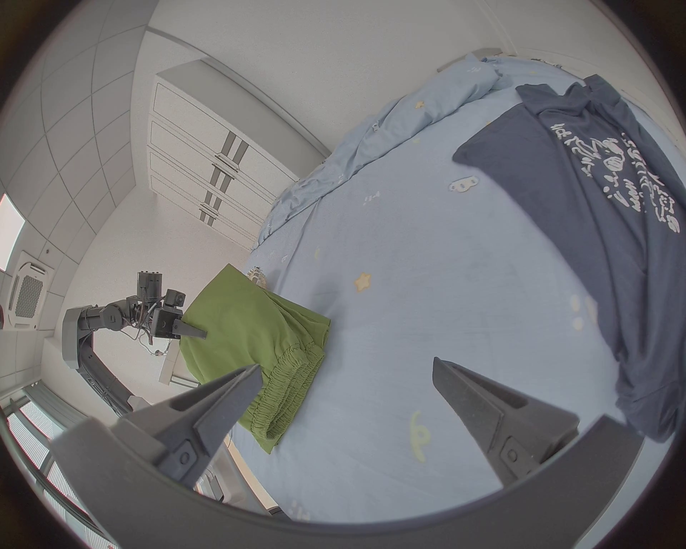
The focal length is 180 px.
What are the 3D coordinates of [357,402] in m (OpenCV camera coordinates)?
(0.019, 0.163, 0.209)

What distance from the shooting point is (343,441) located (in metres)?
0.188

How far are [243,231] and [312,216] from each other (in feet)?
5.894

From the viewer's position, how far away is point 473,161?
0.245 m

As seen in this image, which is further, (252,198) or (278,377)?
(252,198)

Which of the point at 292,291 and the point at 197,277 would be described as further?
the point at 197,277

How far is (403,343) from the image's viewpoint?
0.692 ft

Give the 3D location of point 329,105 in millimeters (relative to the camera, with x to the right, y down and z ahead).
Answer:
(-100, -1365, 1173)

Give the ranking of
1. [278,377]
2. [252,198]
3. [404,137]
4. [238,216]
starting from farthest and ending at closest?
[238,216] → [252,198] → [404,137] → [278,377]

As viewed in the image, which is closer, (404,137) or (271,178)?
(404,137)

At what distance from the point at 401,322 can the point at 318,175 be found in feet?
2.381

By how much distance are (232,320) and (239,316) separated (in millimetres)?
18

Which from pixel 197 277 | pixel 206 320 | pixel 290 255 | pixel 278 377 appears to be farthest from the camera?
pixel 197 277

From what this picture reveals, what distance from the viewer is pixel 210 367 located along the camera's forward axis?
25.5cm

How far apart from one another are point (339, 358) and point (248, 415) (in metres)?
0.175

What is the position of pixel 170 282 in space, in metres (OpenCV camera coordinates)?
(-2.596, 0.115, 2.185)

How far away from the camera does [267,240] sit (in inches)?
43.45

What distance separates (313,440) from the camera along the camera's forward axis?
8.46 inches

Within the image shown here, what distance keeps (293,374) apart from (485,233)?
32.9 centimetres

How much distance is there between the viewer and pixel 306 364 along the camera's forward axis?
260mm

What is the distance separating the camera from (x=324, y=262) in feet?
1.451

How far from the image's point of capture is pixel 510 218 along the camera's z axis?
0.580 ft

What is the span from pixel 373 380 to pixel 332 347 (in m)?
0.095
